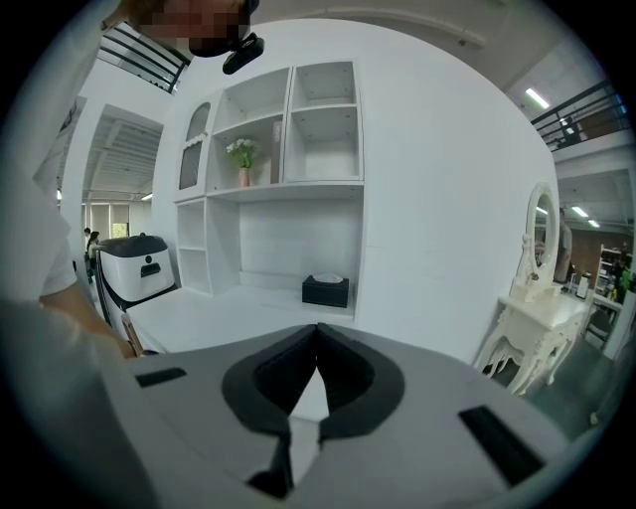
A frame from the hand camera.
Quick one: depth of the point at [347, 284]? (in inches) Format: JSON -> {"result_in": 25.1}
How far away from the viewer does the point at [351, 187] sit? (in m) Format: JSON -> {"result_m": 0.493}
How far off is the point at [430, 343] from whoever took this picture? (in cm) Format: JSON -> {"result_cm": 69.2}
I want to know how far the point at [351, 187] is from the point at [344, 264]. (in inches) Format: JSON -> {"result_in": 15.1}
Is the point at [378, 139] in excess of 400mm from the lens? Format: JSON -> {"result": true}
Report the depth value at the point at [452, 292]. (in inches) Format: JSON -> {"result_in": 24.9}
